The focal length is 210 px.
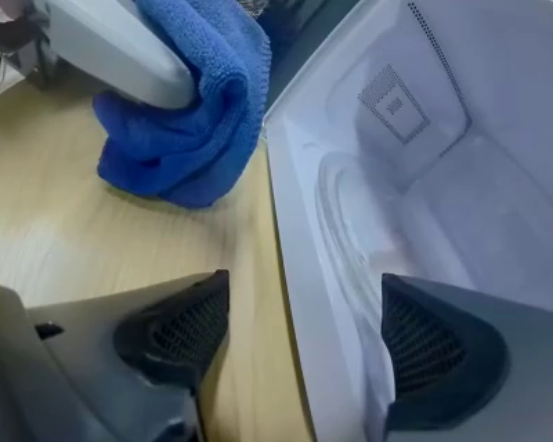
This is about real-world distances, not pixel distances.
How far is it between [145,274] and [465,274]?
0.364 metres

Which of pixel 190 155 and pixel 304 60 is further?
pixel 304 60

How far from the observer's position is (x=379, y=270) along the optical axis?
0.138m

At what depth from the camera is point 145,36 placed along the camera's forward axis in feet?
0.230

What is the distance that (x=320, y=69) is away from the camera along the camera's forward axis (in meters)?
0.160

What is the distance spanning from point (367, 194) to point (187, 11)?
20.9cm

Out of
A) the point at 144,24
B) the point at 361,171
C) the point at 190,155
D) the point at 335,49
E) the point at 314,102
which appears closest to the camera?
the point at 144,24

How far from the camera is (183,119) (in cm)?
10.6

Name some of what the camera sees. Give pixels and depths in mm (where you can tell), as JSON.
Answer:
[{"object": "blue cloth", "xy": [226, 80], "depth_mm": 84}, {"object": "ring", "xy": [351, 231]}]

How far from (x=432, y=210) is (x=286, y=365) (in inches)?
12.40

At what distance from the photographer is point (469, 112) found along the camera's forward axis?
7.76 inches

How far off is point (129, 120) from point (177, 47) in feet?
0.188

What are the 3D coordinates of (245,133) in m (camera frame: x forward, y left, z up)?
(0.113, 0.019, 0.050)

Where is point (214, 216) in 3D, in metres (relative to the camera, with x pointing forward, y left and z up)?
(0.152, 0.045, 0.003)

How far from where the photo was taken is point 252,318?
127mm

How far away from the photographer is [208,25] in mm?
73

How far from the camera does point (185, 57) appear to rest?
82mm

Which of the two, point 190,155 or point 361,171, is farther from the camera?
point 361,171
